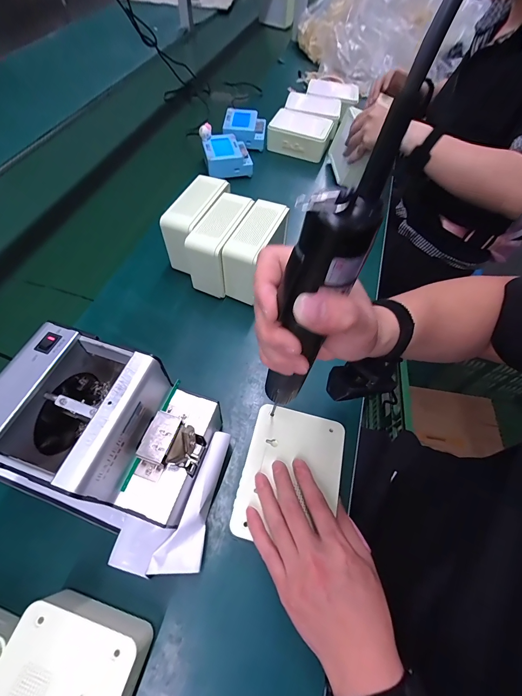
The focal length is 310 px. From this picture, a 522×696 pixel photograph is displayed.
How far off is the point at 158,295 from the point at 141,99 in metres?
0.71

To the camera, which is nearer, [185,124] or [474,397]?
[185,124]

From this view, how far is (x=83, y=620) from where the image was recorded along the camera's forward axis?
0.26 m

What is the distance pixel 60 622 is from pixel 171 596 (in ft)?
0.32

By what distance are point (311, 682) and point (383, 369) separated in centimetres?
29.7

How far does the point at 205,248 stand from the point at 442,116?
665mm

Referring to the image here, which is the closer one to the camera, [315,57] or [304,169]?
[304,169]

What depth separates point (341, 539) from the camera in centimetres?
26.7

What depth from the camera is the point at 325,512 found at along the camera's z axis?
0.28 m

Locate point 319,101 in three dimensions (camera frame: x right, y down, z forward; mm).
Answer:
(154, -648, 806)

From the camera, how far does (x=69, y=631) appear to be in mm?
252

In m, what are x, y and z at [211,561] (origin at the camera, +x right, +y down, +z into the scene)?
(-0.054, 0.230, 0.329)

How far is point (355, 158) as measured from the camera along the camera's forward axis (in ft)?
2.02

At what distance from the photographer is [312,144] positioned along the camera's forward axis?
0.71 meters

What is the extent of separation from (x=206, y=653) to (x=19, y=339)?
48.5 cm

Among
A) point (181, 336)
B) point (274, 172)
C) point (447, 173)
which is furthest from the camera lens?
point (274, 172)

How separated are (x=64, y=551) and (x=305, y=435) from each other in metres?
0.29

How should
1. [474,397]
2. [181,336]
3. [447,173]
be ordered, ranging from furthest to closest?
1. [474,397]
2. [447,173]
3. [181,336]

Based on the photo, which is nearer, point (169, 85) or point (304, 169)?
point (304, 169)

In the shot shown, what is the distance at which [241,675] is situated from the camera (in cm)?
29.0

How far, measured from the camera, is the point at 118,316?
1.562ft

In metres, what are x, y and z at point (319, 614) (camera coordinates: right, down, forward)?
(0.047, 0.215, 0.248)

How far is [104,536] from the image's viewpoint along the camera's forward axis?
1.098ft
